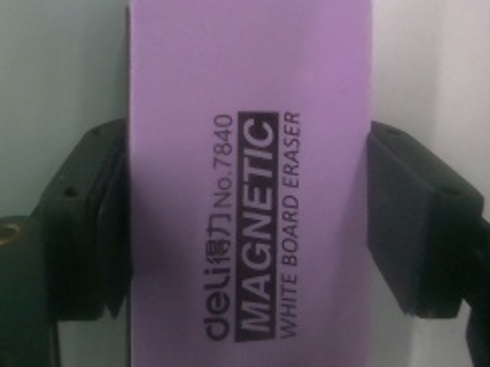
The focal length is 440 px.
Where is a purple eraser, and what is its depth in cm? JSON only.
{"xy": [251, 21], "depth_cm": 8.1}
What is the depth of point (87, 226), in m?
0.066
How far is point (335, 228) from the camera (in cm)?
8.2
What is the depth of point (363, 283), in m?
0.083
